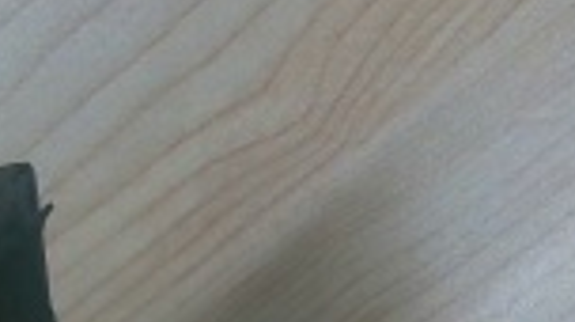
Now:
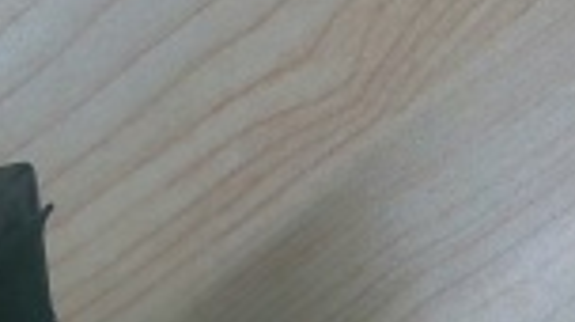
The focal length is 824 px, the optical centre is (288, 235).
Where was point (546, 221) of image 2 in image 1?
[518, 252]
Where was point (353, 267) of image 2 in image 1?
[317, 306]
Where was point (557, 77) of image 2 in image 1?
[527, 102]
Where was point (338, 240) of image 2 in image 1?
[300, 279]
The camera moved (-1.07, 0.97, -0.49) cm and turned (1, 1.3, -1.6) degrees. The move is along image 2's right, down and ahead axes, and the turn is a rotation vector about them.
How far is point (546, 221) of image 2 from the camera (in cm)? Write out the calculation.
Same point in image 1: (518, 252)
Lens distortion: small
Corrected for the turn = (518, 252) rotated by (-1, -1.3, 1.6) degrees = (497, 272)
Shift in y = 272 - 221 = 51 px
Pixels from centre = 272 - 235 = 37 px
Depth = (focal length × move down - pixels from centre × move ahead) / shift = (824 × 0.97 - 37 × (-0.49)) / 51 = (799.28 - (-18.13)) / 51 = 817.41 / 51 = 16.0 cm
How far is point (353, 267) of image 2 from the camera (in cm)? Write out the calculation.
Same point in image 1: (317, 306)
Lens distortion: small
Corrected for the turn = (317, 306) rotated by (-1, -1.3, 1.6) degrees = (296, 321)
Shift in x = 296 - 353 = -57 px
Pixels from centre = 296 - 288 = 8 px
Depth = (focal length × move right - pixels from centre × move ahead) / shift = (824 × (-1.07) - 8 × (-0.49)) / (-57) = (-881.68 - (-3.92)) / (-57) = -877.76 / (-57) = 15.4 cm
